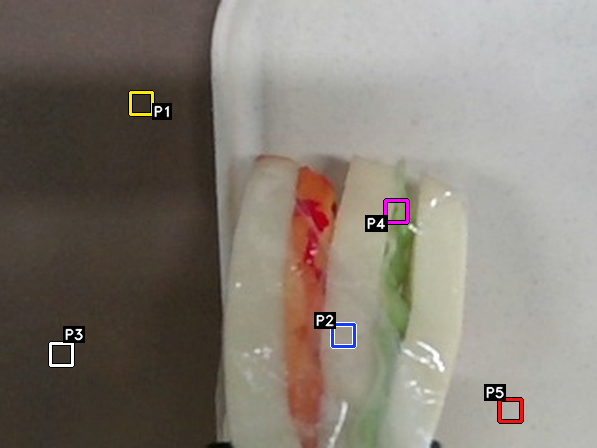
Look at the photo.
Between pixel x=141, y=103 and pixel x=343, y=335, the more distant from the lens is pixel x=141, y=103.
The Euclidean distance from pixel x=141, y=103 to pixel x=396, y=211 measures 71 mm.
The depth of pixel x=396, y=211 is 166 mm.
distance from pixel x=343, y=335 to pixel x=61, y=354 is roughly 94 mm
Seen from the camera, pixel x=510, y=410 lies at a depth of 203 mm.
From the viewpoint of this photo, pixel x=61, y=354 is 207 mm away.
